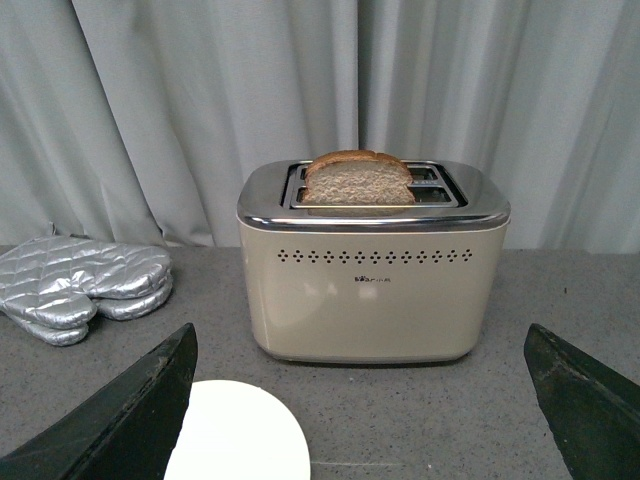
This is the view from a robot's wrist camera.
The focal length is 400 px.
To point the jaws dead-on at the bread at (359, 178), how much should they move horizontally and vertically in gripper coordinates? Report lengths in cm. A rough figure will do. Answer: The sideways and vertical offset from the gripper's axis to the bread at (359, 178) is 3 cm to the right and 5 cm down.
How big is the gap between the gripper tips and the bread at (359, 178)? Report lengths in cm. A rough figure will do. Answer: Approximately 26 cm.
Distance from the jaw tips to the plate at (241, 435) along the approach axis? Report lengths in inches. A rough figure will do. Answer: 6 in from the fingertips.
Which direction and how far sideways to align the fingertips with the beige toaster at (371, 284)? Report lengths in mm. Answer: Looks like 38 mm to the right.
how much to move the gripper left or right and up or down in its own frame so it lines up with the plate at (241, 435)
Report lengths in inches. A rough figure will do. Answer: Go 3 in to the left and 10 in down.
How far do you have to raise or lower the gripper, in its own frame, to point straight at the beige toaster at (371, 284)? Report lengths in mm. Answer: You'd move 144 mm down.
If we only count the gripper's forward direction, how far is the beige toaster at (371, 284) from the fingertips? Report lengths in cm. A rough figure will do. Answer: 22 cm from the fingertips.
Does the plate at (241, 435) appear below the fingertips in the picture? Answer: Yes.
